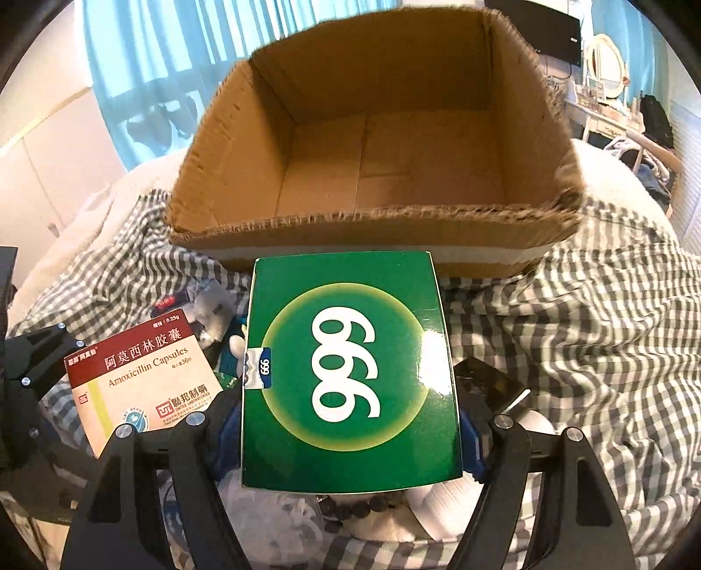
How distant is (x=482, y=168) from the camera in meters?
0.227

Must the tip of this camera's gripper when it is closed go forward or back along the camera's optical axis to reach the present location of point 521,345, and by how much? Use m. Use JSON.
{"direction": "forward", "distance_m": 0.042}

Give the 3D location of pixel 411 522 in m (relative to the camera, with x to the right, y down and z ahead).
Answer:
(0.036, 0.135, 0.116)

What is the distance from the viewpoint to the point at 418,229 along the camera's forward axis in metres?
0.129

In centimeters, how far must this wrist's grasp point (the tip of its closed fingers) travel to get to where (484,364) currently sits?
11.8

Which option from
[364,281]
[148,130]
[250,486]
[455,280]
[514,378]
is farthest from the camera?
[148,130]

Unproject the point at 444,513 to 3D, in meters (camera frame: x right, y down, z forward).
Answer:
(0.049, 0.114, 0.101)

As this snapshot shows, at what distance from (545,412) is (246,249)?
0.244 metres

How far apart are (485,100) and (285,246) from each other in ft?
0.859

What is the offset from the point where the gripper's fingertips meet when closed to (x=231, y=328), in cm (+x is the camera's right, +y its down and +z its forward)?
(-10.9, -0.7, 9.8)

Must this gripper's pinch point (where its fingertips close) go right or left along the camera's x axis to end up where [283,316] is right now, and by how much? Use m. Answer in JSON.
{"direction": "left", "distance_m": 0.026}

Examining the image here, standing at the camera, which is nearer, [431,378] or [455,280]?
[431,378]

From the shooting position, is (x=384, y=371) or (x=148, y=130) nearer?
(x=384, y=371)

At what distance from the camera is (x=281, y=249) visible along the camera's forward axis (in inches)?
7.03

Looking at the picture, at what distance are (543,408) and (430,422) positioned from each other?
0.427 ft

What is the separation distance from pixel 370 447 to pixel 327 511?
0.337 feet

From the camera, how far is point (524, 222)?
0.321 feet

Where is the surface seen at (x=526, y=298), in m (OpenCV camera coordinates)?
(0.147, 0.002, 0.193)

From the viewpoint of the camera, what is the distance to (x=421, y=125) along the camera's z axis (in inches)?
9.94

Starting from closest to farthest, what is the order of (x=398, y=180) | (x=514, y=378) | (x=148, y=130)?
(x=514, y=378)
(x=398, y=180)
(x=148, y=130)

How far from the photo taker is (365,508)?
0.124 m

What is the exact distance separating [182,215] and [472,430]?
234 mm

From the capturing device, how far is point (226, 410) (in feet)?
0.251

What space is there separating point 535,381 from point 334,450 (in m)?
0.165

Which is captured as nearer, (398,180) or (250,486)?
(250,486)

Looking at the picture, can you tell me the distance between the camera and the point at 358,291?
100mm

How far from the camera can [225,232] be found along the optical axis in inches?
6.24
